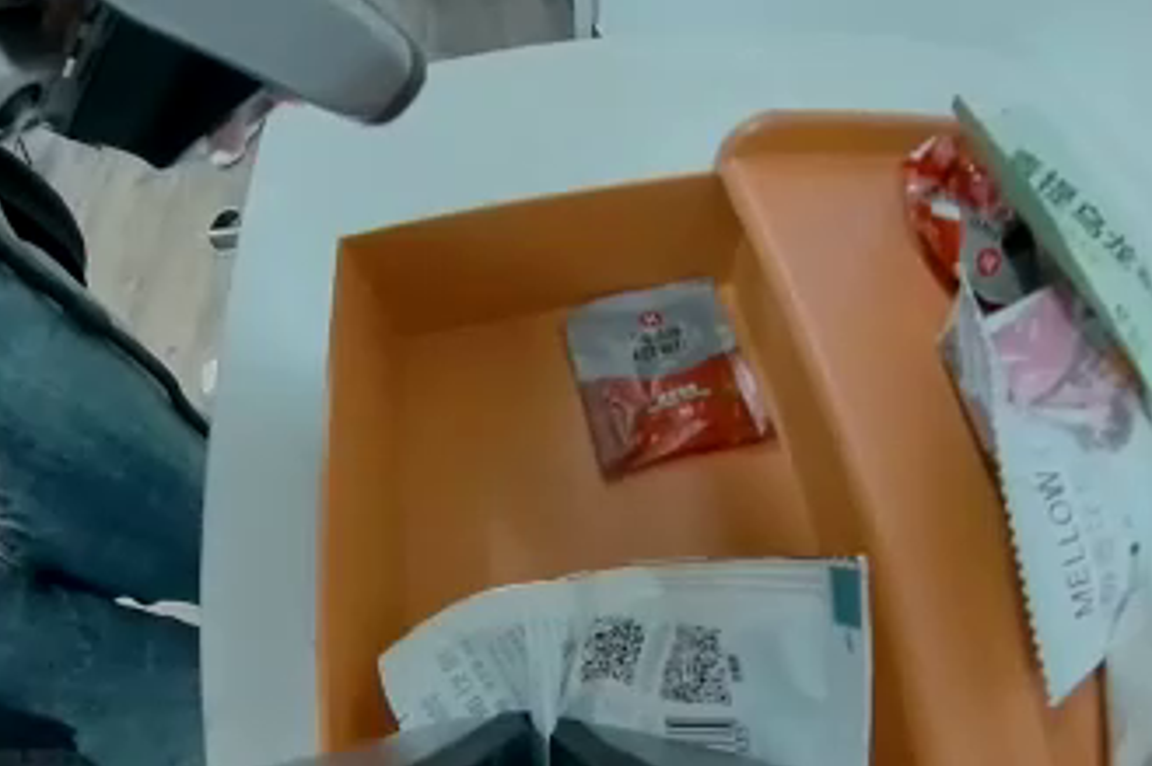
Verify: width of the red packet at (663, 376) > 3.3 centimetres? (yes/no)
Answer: Yes.
